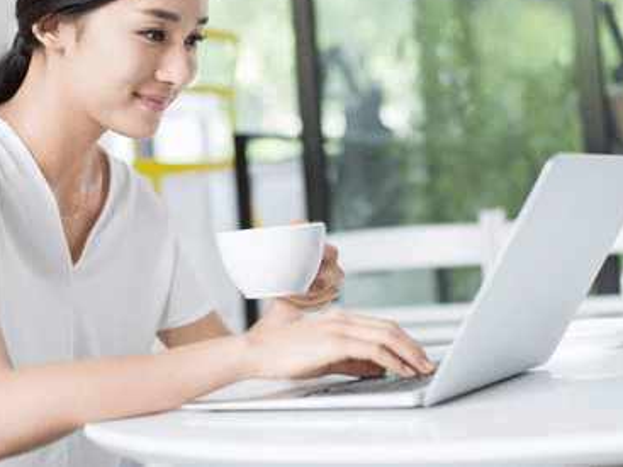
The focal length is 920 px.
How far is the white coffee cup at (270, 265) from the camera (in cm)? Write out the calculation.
Edges: (219, 254), (326, 242)
True span ≈ 9.1 cm
Span in the image = sqrt((326 - 219)^2 + (254 - 242)^2) = 108 px
Depth = focal length * true span / span in the image = 920 * 9.1 / 108 = 77.5 cm
